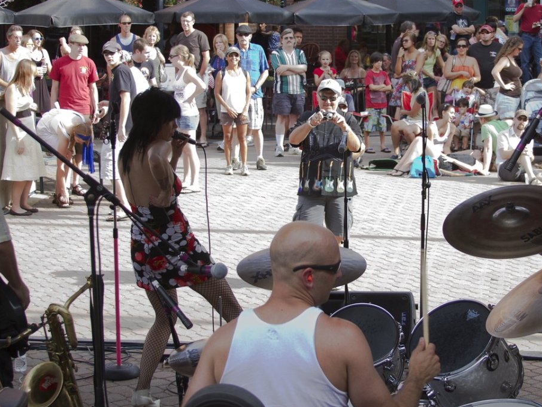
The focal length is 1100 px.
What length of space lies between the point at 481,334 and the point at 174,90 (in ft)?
30.7

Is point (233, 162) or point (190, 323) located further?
point (233, 162)

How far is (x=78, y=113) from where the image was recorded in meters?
13.1

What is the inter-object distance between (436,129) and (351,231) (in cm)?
473

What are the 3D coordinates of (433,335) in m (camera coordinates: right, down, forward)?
(0.86, 0.70, 5.79)

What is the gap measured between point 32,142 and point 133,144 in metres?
6.08

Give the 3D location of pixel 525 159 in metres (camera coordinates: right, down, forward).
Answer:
(3.26, -0.56, 13.86)

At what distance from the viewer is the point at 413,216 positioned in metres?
12.0

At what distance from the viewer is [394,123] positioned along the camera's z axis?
15.5 meters

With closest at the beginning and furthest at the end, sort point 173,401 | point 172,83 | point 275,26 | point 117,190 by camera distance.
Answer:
point 173,401 < point 117,190 < point 172,83 < point 275,26

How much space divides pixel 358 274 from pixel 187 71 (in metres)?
9.36

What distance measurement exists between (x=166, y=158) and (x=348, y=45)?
17.2 metres

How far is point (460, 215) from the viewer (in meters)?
4.75

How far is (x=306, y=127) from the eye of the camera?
25.6ft

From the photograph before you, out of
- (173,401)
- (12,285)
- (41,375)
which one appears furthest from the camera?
(173,401)

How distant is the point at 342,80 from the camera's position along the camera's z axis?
1756cm

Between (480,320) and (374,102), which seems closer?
(480,320)

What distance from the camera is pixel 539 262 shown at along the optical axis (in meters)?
9.94

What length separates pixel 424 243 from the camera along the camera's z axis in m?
4.44

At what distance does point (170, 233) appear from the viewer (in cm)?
620

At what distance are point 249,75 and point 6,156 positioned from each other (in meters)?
4.67

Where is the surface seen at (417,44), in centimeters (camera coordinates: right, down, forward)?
(265, -288, 1976)

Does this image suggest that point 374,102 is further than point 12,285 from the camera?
Yes
